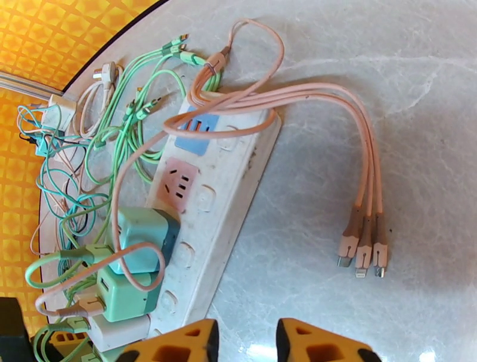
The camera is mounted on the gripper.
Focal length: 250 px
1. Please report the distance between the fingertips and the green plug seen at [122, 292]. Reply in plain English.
My estimate: 10.3 centimetres.
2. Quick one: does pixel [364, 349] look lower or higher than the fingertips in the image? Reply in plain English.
Pixel [364, 349] is lower in the image.
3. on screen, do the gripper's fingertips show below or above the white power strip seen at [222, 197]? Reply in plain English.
In the image, the gripper's fingertips are below the white power strip seen at [222, 197].
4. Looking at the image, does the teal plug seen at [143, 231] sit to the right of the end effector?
nope
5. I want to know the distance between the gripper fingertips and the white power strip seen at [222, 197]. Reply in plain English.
8.3 centimetres from the fingertips.
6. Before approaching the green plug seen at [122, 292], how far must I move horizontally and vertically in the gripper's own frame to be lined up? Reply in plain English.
Shift 8.6 centimetres to the left and 4.0 centimetres down.
